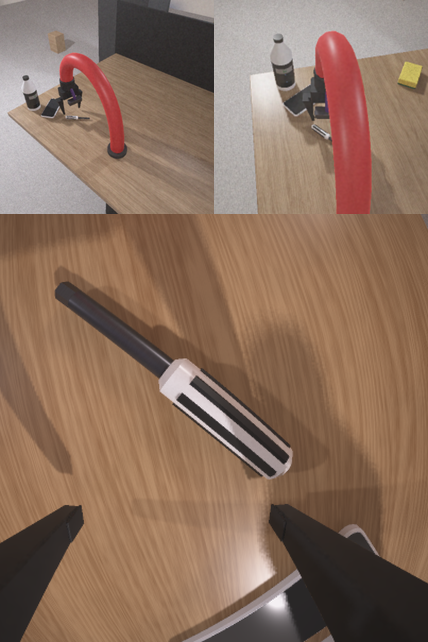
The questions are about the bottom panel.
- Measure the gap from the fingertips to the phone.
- 10.6 cm.
